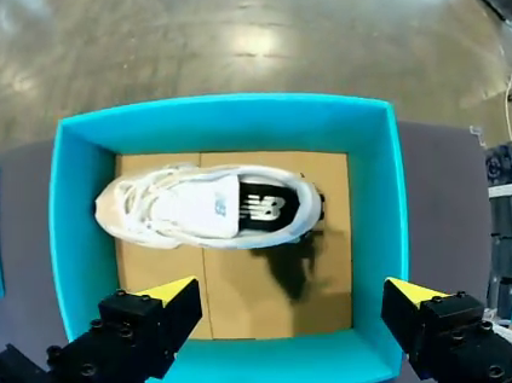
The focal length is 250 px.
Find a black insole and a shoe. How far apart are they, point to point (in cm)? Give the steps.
Black insole: at (269, 207), depth ≈ 30.2 cm
Shoe: at (236, 205), depth ≈ 24.5 cm
Offset across the image ≈ 2.7 cm
Depth offset = 30.2 − 24.5 = 5.7 cm
Straight-line distance = √(offset across the image² + depth offset²) = √(2.7² + 5.7²) = 6.3 cm
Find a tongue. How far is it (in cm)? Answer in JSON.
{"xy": [201, 207], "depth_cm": 24.3}
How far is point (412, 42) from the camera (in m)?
1.390
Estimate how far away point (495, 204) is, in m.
1.071
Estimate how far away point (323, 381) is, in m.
0.214
